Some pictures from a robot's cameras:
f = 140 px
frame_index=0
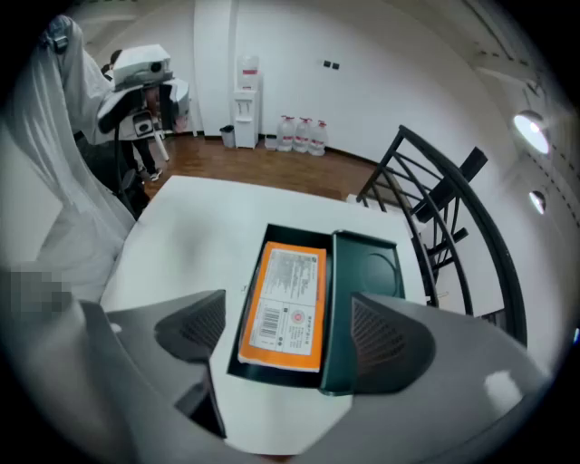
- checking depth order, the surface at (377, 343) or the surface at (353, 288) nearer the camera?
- That's the surface at (377, 343).
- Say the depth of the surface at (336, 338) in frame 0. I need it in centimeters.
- Roughly 13.4 centimeters from the viewpoint.
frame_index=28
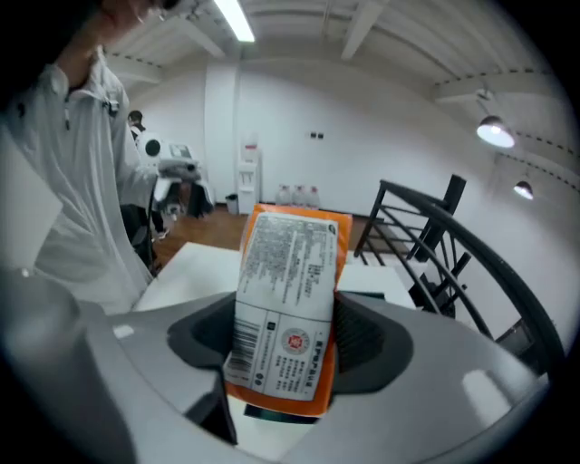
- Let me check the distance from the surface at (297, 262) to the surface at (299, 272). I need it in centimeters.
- Just about 0.6 centimeters.
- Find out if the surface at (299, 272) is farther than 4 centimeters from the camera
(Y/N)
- Y.
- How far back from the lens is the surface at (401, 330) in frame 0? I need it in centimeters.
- I'd estimate 3.4 centimeters.
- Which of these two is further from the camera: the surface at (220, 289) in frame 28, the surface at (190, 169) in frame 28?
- Farther: the surface at (220, 289) in frame 28
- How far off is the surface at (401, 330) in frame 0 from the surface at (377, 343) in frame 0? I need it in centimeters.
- approx 2.1 centimeters
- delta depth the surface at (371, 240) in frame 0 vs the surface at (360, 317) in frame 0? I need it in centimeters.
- 13.7 centimeters more distance.
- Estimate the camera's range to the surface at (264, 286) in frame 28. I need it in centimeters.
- 8.0 centimeters or so.
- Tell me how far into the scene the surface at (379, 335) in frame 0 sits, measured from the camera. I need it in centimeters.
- Roughly 4.6 centimeters from the viewpoint.
